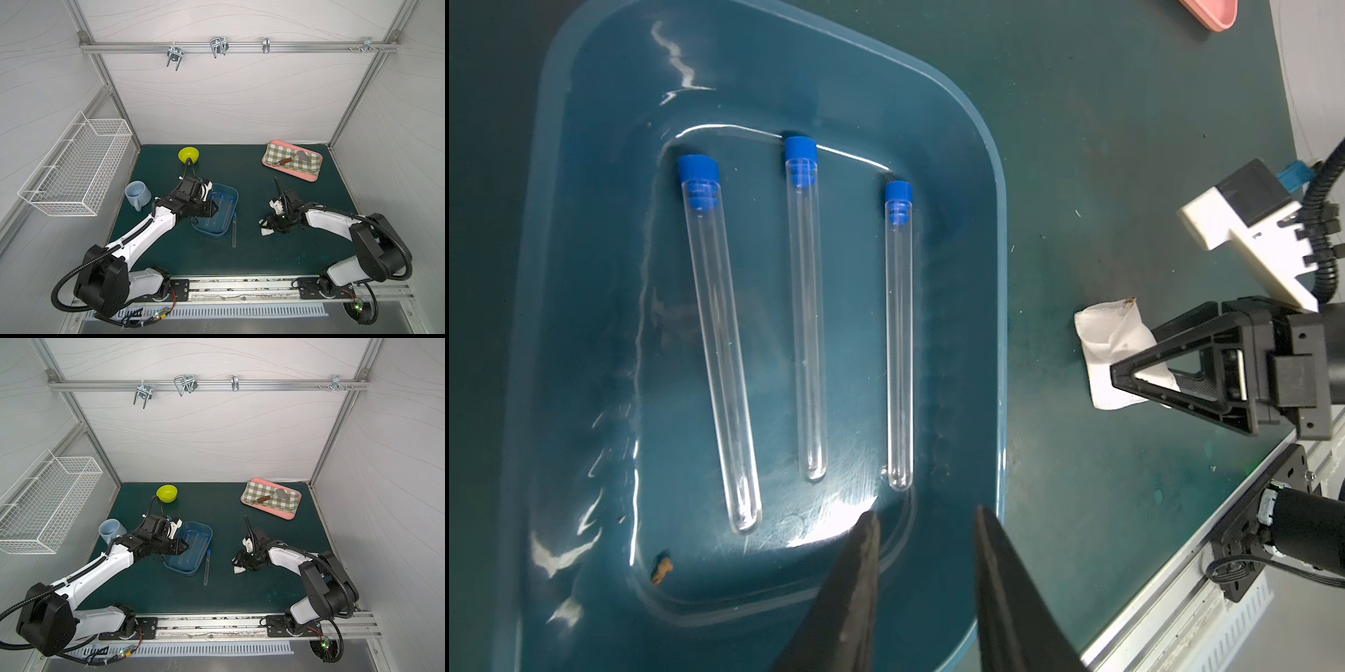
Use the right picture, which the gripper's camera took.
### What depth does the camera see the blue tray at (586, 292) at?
about 0.134 m

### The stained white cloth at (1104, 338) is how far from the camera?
about 0.263 m

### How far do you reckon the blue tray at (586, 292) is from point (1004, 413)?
about 0.162 m

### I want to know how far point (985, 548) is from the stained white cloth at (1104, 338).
about 0.228 m

